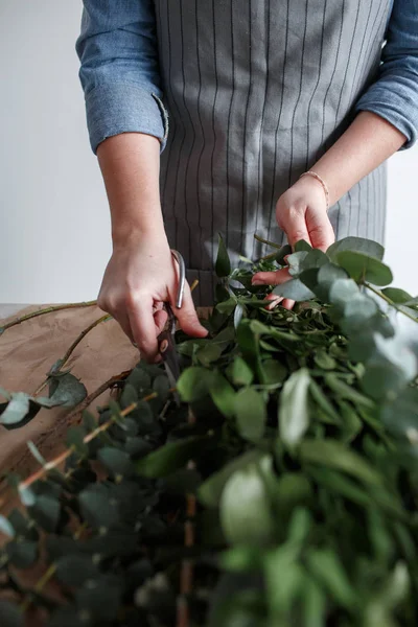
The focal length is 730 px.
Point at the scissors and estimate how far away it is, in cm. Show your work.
Pixel: (170, 329)
Edge pixels: (177, 402), (178, 251)
Apparent span = sqrt((178 - 177)^2 + (402 - 251)^2) = 151 px
Actual span ≈ 16.2 cm
Distance from the camera = focal length * actual span / apparent span = 730 * 16.2 / 151 = 78.3 cm
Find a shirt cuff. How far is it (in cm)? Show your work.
Pixel: (124, 113)
Edge pixels: (86, 109), (167, 116)
Apparent span = sqrt((167 - 86)^2 + (116 - 109)^2) = 81 px
Actual span ≈ 11.5 cm
Distance from the camera = focal length * actual span / apparent span = 730 * 11.5 / 81 = 103.6 cm
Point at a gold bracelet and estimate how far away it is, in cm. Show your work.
Pixel: (322, 184)
Edge pixels: (308, 170), (328, 208)
Apparent span = sqrt((328 - 308)^2 + (208 - 170)^2) = 43 px
Actual span ≈ 6.1 cm
Distance from the camera = focal length * actual span / apparent span = 730 * 6.1 / 43 = 103.6 cm
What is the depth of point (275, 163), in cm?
120.7
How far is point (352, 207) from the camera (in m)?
1.271
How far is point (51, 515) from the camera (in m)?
0.588
